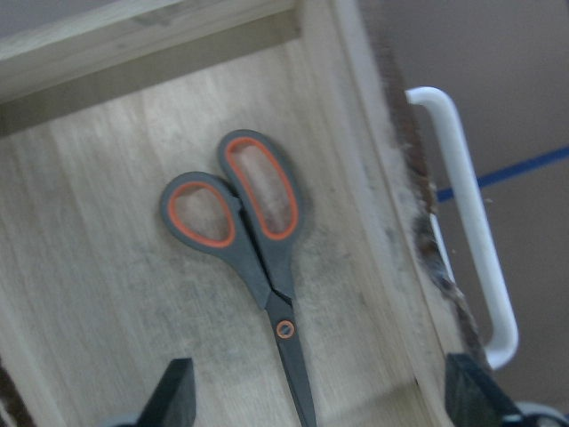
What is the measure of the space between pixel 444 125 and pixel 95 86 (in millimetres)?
189

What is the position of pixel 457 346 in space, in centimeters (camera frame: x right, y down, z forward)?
(8.5, 6.5, 20.4)

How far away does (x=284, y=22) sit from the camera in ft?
0.77

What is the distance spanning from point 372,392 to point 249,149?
17.2cm

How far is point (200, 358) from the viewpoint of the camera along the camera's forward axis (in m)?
0.25

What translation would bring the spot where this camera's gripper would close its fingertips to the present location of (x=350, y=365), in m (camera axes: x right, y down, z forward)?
(0.029, 0.037, 0.100)

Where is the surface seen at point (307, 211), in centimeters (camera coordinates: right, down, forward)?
(1.3, -0.2, 25.0)

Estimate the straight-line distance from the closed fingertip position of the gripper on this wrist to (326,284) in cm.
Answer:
9.6

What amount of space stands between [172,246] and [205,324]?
0.167 feet

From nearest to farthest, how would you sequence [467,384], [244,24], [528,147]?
1. [467,384]
2. [244,24]
3. [528,147]

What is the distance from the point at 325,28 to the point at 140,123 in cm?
11.3

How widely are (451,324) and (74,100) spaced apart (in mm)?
230

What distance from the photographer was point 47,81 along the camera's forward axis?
0.21m

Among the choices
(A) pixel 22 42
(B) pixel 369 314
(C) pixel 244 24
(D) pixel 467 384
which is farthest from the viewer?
(B) pixel 369 314

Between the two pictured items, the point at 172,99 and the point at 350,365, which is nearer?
the point at 172,99

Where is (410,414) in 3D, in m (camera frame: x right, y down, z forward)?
(0.082, 0.130, 0.270)

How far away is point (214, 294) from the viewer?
0.810 feet

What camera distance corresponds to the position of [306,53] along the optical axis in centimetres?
23.8

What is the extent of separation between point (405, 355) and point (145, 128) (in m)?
0.21

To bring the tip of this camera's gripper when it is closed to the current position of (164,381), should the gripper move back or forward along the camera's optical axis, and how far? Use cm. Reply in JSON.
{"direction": "back", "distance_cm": 3.3}

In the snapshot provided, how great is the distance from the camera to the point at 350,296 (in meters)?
0.26

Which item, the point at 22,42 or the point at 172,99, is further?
the point at 172,99

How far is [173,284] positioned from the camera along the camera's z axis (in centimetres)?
24.4

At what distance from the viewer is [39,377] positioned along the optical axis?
0.24 metres

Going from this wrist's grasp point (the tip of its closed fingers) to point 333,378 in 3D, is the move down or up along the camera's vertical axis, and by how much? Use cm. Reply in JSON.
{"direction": "down", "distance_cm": 4.5}

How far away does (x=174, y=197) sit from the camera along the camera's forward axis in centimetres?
23.8
